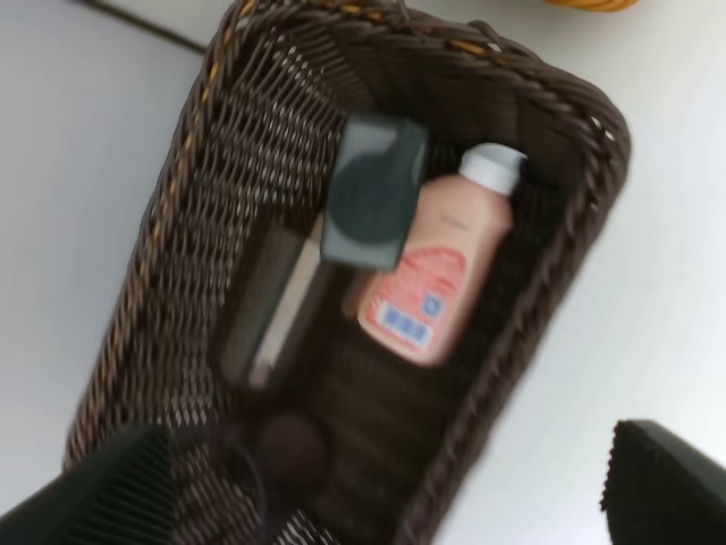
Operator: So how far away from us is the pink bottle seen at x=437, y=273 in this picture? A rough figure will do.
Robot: ~32 centimetres
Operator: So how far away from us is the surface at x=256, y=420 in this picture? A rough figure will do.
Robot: ~41 centimetres
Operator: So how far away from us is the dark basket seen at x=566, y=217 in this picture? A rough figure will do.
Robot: ~26 centimetres
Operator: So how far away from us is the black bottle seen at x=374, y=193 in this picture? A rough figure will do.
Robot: ~32 centimetres
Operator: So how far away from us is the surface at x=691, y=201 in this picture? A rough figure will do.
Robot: ~33 centimetres
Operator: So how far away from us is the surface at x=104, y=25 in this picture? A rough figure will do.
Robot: ~41 centimetres
